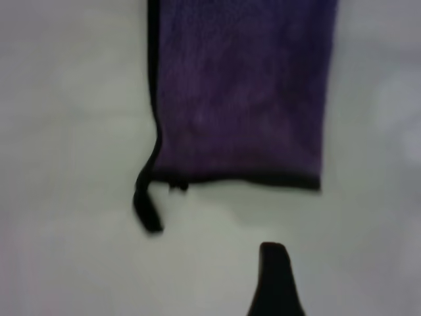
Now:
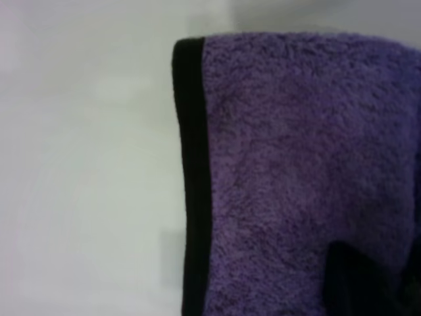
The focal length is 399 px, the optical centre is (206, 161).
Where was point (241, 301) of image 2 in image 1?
[185, 95]
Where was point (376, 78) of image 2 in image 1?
out of view
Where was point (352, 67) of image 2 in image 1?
out of view
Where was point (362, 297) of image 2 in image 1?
on the gripper
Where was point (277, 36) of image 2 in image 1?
out of view
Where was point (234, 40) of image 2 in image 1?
out of view
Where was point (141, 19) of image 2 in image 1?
out of view
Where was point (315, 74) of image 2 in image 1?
out of view
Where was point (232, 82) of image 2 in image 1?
out of view
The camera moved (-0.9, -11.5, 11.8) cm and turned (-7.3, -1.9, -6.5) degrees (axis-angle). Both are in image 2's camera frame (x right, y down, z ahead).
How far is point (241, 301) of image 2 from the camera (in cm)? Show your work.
In image 1: (185, 95)
Lens distortion: small
With the camera's turn undone = (185, 95) rotated by (7.3, 1.9, 6.5) degrees = (209, 40)
Shift in y = 40 − 301 = -261 px
Pixels from centre = 40 − 161 = -121 px
Depth = (focal length × move down − pixels from centre × move ahead) ÷ shift = (399 × (-11.5) − (-121) × 11.8) ÷ (-261) = (-4588.5 − (-1427.8)) ÷ (-261) = -3160.7 ÷ (-261) = 12.1 cm
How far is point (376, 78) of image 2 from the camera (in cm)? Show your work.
In image 1: out of view, so can't triangulate
Estimated depth ≈ 10.5 cm
